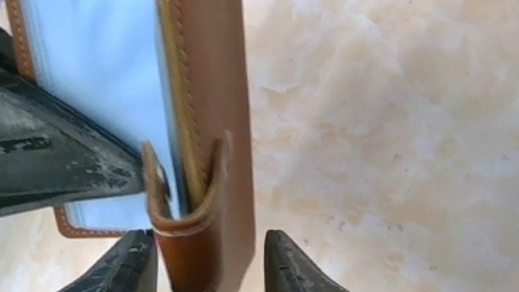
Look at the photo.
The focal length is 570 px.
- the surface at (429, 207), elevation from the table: 0.00 meters
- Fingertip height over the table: 0.12 meters
